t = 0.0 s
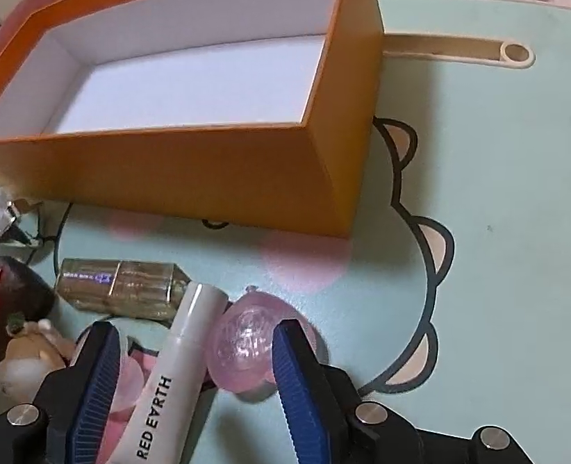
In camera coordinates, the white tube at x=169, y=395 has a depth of 142 millimetres.
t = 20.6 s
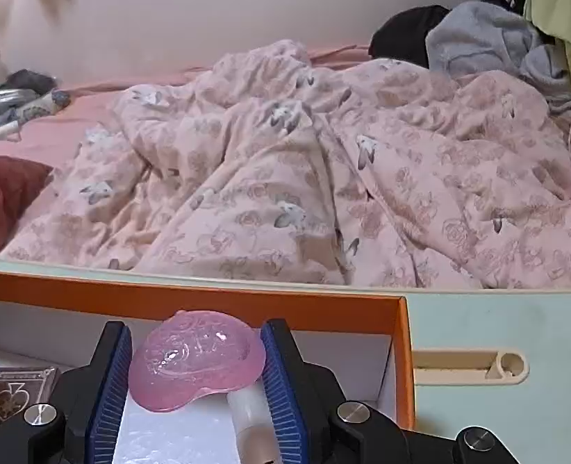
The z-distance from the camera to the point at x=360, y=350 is 155 millimetres.
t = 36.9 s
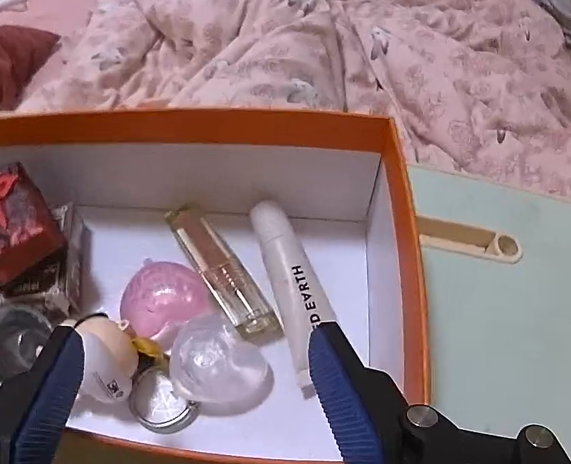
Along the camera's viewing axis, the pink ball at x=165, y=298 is 172 millimetres out.
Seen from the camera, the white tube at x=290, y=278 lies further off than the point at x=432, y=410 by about 100 millimetres.
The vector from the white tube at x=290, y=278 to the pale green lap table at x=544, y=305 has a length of 137 millimetres.
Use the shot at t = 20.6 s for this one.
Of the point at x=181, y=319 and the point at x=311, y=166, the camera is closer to the point at x=181, y=319.
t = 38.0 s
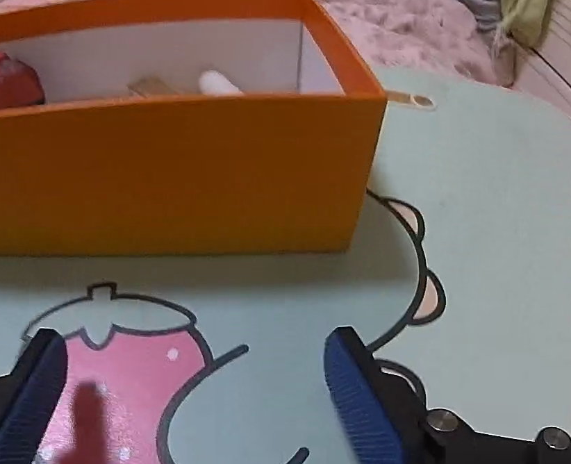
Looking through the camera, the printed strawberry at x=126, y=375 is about 121 millimetres away.
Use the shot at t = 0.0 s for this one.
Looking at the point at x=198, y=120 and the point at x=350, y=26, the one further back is the point at x=198, y=120.
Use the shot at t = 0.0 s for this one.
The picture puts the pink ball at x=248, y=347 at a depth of 144 millimetres.
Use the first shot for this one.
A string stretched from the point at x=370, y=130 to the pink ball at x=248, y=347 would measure 105 millimetres.
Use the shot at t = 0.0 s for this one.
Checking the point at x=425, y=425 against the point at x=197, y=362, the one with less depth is the point at x=425, y=425.
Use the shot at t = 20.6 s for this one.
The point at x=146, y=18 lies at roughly 1244 millimetres from the camera.
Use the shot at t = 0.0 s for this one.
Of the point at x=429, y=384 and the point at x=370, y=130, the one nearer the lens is the point at x=429, y=384.
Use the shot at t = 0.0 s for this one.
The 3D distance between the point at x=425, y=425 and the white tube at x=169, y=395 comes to 90 millimetres.
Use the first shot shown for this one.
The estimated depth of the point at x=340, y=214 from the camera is 153 millimetres.
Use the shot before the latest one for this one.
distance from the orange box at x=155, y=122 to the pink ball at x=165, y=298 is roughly 73 millimetres
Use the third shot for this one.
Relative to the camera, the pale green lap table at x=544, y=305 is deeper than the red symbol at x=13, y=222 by 38 millimetres.
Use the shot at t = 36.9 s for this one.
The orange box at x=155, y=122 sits 162 millimetres from the camera.
